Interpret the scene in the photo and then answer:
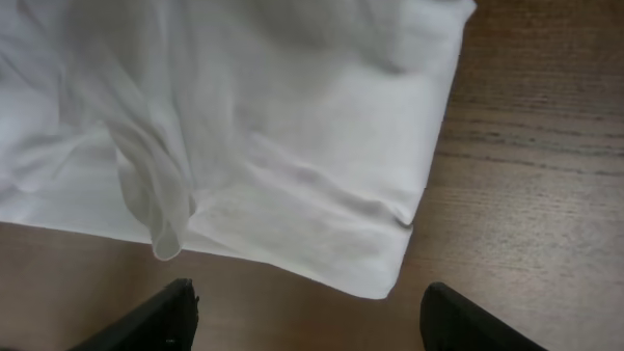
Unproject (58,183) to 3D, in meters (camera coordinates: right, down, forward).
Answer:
(-0.193, 0.006, 0.252)

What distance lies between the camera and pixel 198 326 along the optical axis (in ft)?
1.016

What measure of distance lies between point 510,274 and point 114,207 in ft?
0.928

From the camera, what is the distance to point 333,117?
7.39 inches

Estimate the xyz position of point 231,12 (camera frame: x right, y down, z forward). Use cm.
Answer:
(-4.2, -8.4, 17.3)

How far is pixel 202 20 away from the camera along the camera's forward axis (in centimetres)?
17.7

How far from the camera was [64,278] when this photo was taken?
12.51 inches

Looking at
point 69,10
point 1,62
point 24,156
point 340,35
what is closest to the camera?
point 340,35

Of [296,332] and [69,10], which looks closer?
[69,10]

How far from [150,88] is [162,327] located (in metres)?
0.167

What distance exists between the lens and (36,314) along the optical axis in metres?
0.360

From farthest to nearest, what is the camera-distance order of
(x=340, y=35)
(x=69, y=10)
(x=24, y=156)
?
(x=24, y=156) → (x=69, y=10) → (x=340, y=35)

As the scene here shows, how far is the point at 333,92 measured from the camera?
0.181 m

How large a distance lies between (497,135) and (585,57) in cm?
4.9

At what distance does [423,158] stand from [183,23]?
149 mm

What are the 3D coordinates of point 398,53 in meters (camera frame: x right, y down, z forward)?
(0.042, -0.060, 0.165)

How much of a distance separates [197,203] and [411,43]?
168 millimetres

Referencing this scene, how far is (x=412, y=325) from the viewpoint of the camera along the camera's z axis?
0.254m

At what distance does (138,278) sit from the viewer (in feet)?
0.966

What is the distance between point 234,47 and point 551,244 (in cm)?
21.5

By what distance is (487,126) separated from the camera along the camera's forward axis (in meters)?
0.175

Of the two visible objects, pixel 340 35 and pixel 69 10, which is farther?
pixel 69 10

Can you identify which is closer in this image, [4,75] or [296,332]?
[4,75]
